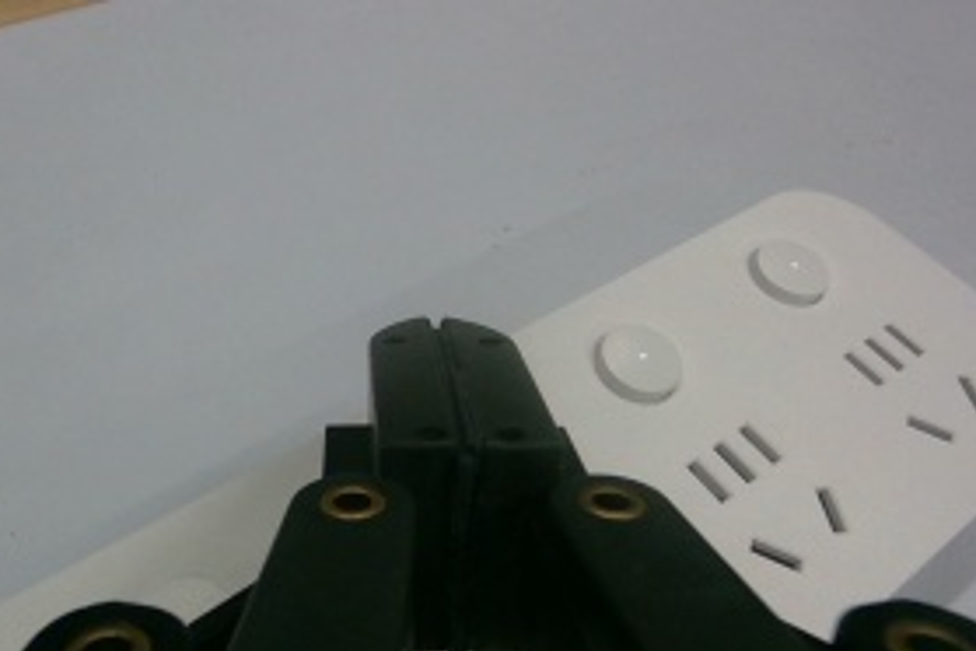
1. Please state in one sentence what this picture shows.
A black two-fingered gripper is positioned over a white power strip that has round buttons and socket slots.
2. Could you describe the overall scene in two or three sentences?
A white power strip with rounded corners lies diagonally on a pale, greyish surface, with round white buttons and groups of dark socket slots visible on it. In the foreground, a black gripper with its fingers together and brass-coloured rings at its joints covers part of the strip. A small patch of tan or wood-like colour appears in the upper left corner.
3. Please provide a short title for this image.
Black Gripper Above a White Power Strip
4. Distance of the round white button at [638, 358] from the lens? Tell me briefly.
Estimated at 0.129 m.
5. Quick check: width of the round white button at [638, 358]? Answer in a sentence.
That'd be about 0.015 m.
